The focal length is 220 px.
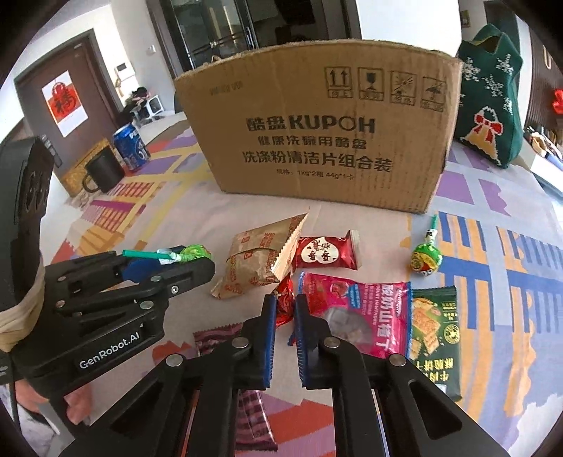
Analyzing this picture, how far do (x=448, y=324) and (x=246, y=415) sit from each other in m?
0.142

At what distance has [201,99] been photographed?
0.476ft

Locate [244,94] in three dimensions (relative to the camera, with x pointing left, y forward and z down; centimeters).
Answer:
(3.1, 13.4, -11.2)

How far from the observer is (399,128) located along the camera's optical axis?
0.119m

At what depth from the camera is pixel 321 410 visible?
0.104m

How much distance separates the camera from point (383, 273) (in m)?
0.153

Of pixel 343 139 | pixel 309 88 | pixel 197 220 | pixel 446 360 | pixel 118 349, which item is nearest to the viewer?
pixel 118 349

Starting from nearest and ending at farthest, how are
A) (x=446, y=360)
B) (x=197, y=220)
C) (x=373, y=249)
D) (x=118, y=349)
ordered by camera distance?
(x=118, y=349), (x=446, y=360), (x=373, y=249), (x=197, y=220)

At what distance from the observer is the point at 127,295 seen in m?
0.082

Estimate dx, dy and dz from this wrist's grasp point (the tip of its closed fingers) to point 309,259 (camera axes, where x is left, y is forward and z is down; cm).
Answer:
(-1.7, 2.7, -2.4)

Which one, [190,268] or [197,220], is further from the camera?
[197,220]

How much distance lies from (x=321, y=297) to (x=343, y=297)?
1.4cm

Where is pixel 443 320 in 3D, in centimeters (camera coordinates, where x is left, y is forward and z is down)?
(-10.6, 10.9, 5.3)

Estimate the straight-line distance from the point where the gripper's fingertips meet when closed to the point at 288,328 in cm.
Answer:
2.6

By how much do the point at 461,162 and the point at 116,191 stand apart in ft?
2.086

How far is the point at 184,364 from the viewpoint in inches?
2.37

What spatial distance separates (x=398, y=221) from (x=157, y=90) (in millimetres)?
2271

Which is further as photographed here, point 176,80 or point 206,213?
point 206,213

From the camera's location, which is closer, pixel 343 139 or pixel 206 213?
pixel 343 139

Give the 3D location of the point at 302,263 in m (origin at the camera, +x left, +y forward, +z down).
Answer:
(-0.013, 0.158, 0.015)

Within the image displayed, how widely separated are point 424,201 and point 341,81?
123 millimetres

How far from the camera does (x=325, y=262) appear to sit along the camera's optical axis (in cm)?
15.4

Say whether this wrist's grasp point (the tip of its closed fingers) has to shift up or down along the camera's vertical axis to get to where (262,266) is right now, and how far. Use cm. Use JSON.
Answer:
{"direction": "up", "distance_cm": 2.2}

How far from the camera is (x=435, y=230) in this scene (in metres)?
0.155

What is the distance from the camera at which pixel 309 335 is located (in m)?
0.080

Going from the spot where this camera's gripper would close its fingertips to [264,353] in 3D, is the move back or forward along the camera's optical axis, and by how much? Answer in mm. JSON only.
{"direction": "back", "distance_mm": 59}

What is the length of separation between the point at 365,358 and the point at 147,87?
242.6 cm
